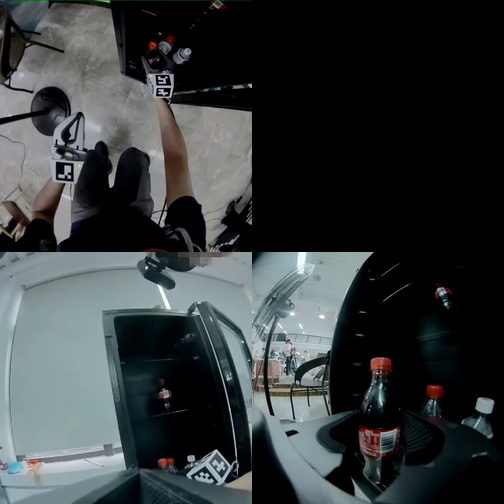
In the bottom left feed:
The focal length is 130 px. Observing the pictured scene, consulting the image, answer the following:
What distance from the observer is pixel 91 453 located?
3.531 feet

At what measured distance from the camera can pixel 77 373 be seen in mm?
1225

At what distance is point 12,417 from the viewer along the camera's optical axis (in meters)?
1.087

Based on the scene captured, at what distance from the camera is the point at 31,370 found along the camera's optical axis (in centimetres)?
123.5

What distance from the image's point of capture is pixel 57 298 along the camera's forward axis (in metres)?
1.536

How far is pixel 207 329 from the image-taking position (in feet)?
1.486

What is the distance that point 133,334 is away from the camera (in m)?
0.539

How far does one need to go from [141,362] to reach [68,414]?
2.955 ft

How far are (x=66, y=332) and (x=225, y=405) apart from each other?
1494 mm

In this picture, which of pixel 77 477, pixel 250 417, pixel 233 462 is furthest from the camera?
pixel 77 477

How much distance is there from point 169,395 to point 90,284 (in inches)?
70.96

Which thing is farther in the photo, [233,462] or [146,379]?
[146,379]

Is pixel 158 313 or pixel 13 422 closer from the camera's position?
pixel 158 313

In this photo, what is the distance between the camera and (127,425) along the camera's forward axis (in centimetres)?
33.9

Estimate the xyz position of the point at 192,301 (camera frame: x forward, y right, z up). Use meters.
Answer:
(1.574, 0.851, 1.054)

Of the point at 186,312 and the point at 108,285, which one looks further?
the point at 108,285

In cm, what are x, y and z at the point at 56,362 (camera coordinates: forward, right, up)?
(126.0, -68.6, 17.0)

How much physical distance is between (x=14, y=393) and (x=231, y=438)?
1.716 metres

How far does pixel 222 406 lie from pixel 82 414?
41.11 inches

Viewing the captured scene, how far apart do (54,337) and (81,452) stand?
3.930ft

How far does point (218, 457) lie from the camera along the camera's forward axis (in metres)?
0.231

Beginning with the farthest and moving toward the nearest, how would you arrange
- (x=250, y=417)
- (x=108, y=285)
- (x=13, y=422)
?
(x=108, y=285) > (x=13, y=422) > (x=250, y=417)

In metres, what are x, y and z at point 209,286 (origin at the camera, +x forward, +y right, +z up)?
(1.718, 1.254, 1.505)
